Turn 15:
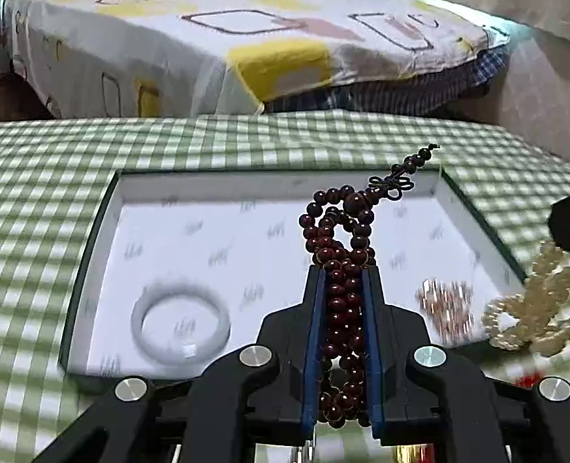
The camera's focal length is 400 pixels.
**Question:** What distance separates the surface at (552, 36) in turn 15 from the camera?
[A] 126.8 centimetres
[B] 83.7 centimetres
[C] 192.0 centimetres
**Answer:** A

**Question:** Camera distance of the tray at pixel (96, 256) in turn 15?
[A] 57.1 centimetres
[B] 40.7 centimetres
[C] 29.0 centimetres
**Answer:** C

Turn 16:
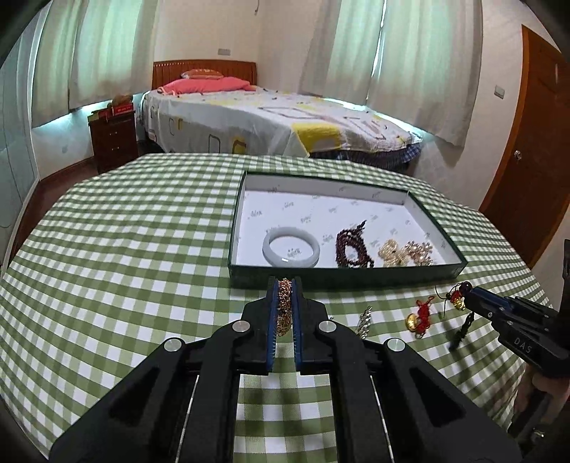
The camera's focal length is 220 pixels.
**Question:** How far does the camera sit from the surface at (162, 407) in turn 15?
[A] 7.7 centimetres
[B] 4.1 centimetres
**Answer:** A

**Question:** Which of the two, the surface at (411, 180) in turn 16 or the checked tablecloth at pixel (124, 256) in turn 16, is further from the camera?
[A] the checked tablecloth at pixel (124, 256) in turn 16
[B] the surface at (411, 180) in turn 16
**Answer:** B

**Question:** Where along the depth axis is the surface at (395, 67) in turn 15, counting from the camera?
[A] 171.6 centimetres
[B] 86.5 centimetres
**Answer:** B

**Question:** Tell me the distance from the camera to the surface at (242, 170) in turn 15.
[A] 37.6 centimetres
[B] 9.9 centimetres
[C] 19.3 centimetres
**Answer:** A

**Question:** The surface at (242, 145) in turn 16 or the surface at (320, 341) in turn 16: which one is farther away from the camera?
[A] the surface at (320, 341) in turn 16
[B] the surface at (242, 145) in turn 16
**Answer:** B

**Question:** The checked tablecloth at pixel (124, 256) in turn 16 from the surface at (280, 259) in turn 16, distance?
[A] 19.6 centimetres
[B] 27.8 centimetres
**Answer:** A

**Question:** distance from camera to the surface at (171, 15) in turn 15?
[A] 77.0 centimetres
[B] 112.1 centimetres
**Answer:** A

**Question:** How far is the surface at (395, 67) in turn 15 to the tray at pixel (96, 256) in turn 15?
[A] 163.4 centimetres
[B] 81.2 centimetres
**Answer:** B

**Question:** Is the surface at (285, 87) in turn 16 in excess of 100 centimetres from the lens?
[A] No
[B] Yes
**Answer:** B

